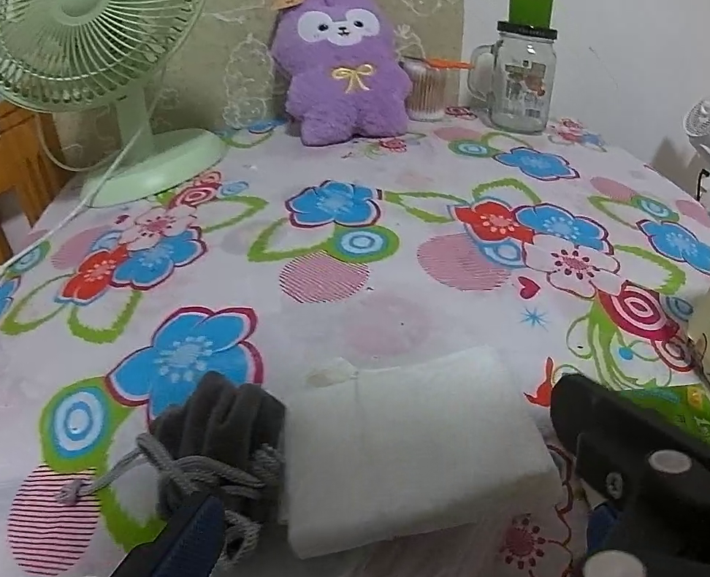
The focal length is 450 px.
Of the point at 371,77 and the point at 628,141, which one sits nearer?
the point at 371,77

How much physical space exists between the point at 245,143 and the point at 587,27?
550 millimetres

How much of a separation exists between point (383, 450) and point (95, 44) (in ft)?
1.23

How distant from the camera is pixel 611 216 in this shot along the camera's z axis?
335mm

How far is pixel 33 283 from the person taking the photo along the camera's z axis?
0.997 feet

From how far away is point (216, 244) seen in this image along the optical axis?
0.32 meters

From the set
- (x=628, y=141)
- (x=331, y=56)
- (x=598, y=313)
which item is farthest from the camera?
(x=628, y=141)

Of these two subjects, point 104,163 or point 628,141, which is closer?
point 104,163

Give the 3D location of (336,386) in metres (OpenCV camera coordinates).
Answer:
(-0.007, 0.036, 0.163)

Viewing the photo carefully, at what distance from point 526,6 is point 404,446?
51.6 cm

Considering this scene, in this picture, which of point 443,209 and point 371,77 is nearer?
point 443,209

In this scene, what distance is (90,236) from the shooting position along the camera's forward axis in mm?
357

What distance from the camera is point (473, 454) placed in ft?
0.41

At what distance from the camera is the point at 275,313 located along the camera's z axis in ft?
0.81

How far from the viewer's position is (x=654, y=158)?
73.2 centimetres

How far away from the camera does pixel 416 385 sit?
15.2 centimetres

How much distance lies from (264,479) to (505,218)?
0.872 ft

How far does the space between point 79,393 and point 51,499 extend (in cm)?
6.4

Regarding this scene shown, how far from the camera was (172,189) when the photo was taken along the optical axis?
0.41 metres

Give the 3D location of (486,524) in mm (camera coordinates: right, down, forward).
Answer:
(47, 85, 143)

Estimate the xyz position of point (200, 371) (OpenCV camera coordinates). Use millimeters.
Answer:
(-78, 39, 213)

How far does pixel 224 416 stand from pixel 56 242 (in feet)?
1.10

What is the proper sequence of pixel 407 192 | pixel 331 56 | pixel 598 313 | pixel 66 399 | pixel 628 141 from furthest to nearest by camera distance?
pixel 628 141
pixel 331 56
pixel 407 192
pixel 598 313
pixel 66 399
